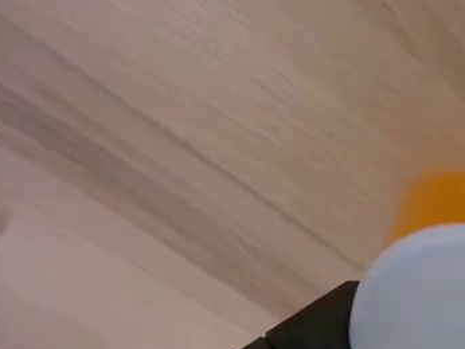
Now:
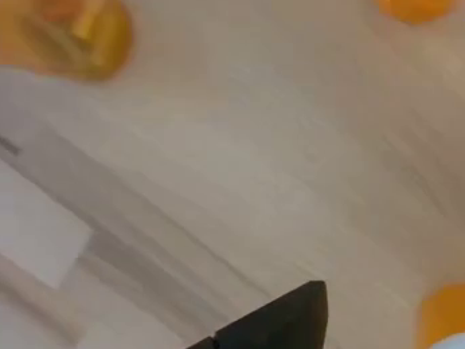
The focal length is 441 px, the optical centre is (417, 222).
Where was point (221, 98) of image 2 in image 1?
out of view
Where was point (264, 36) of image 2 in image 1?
out of view
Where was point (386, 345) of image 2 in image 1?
[357, 221]
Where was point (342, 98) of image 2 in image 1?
out of view
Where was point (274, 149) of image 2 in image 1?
out of view
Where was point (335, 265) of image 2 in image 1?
[292, 127]
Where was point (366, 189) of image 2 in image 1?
[323, 30]
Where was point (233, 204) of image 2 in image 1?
[157, 51]
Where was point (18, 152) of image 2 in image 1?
out of view
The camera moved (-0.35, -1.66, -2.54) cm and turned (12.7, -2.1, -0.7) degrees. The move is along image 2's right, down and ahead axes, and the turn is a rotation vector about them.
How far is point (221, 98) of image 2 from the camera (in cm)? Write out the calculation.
In image 1: out of view, so can't triangulate
Depth by eye ≈ 17.4 cm
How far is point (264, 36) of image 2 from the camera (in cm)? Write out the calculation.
In image 1: out of view, so can't triangulate
Depth by eye ≈ 17.0 cm
